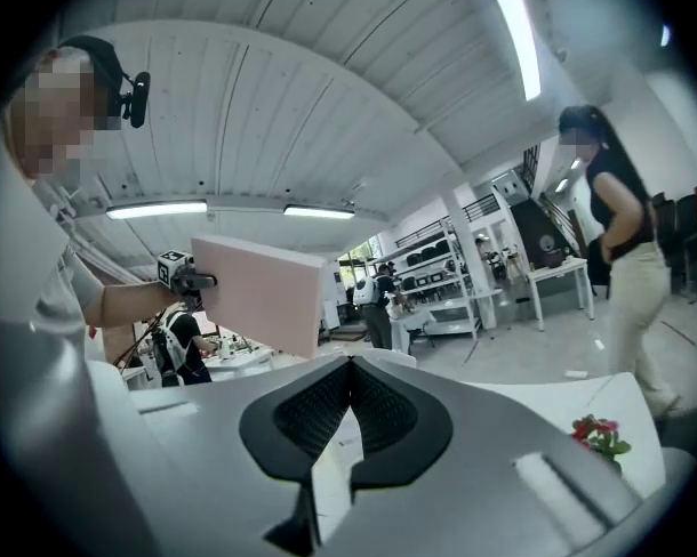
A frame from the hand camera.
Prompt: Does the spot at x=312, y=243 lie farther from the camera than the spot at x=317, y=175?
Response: Yep

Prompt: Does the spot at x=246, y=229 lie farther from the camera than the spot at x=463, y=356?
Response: Yep

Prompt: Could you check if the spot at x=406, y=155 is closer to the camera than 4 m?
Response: Yep

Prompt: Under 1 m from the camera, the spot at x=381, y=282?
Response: Nope

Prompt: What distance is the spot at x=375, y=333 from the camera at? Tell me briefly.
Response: 2.57 m.

